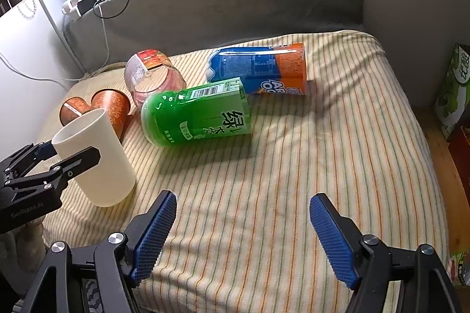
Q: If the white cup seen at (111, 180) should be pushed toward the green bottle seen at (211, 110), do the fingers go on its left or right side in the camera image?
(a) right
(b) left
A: b
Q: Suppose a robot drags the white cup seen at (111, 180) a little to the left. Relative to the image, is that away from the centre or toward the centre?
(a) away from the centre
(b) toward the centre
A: a
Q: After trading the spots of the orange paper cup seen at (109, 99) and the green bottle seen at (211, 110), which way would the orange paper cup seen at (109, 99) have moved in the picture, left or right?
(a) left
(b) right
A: b
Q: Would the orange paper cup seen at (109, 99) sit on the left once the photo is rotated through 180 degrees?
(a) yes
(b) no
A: b
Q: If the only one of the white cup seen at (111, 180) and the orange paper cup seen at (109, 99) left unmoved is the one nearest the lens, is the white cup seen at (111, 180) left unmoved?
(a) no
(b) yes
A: b
